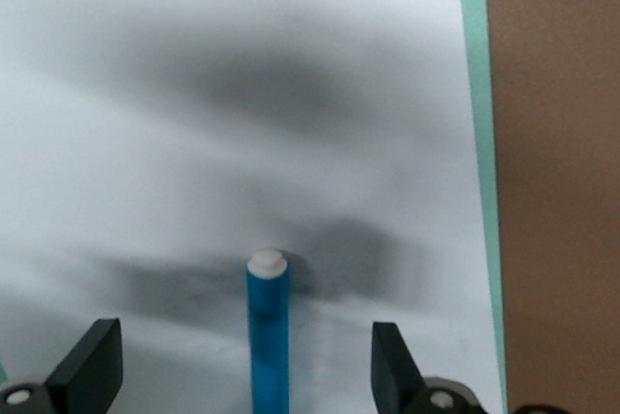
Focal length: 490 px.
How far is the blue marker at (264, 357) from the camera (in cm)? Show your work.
True size ≈ 1.5 cm
Opposite edges: (250, 357), (288, 357)
Size in the image = 288 − 250 = 38 px
Distance = focal length × true size / size in the image = 490 × 1.5 / 38 = 19.3 cm
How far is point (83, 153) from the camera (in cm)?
18.4
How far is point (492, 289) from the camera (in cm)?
19.6
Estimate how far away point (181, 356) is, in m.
0.209
